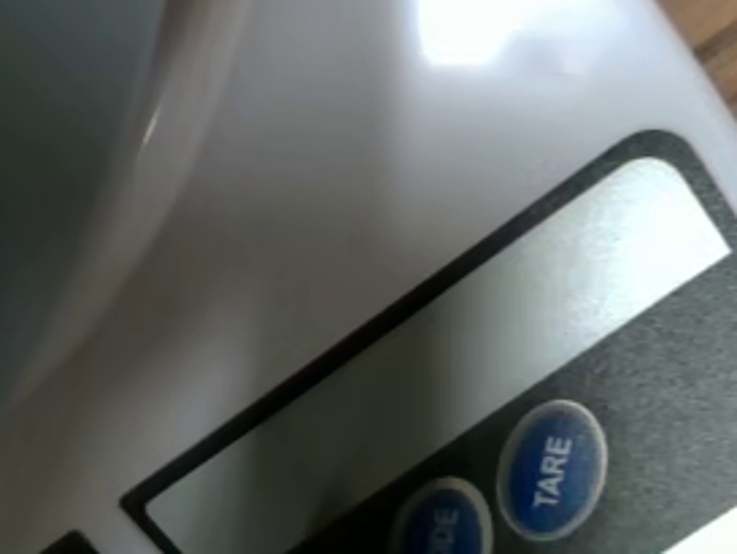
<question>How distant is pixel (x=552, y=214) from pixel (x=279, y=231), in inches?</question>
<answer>My estimate is 1.0 in.</answer>
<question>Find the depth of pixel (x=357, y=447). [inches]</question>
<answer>I'd estimate 3.6 in.</answer>
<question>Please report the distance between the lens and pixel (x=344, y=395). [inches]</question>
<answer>Pixel (x=344, y=395) sits about 3.6 in away.</answer>
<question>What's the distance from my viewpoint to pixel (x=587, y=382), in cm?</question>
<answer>That's 8.9 cm.</answer>
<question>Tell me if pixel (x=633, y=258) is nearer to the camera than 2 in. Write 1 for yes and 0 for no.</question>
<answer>0</answer>
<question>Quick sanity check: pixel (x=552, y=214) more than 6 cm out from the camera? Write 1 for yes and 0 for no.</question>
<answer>1</answer>
